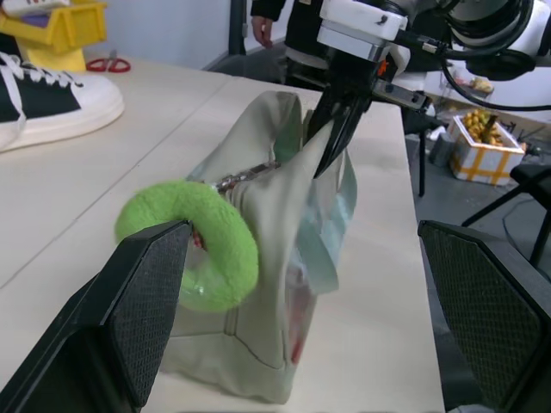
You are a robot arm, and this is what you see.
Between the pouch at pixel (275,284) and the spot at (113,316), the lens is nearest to the spot at (113,316).
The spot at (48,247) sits 32.9 cm from the camera.
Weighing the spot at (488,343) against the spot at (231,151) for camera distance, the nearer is the spot at (488,343).
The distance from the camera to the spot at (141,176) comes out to 43.4 cm.
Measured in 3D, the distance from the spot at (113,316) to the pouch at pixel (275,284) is 11.4 cm.
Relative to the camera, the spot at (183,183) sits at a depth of 15.7 cm.
